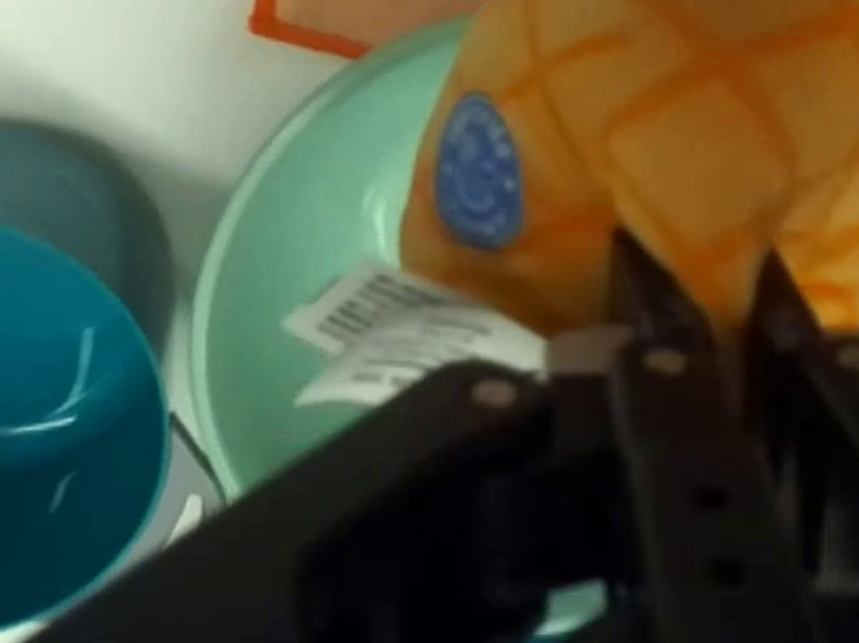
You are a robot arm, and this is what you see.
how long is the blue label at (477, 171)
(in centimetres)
2.2 centimetres

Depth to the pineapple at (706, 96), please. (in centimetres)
15.5 centimetres

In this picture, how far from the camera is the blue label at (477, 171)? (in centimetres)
17.3 centimetres

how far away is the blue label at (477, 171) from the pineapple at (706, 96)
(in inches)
1.4 inches

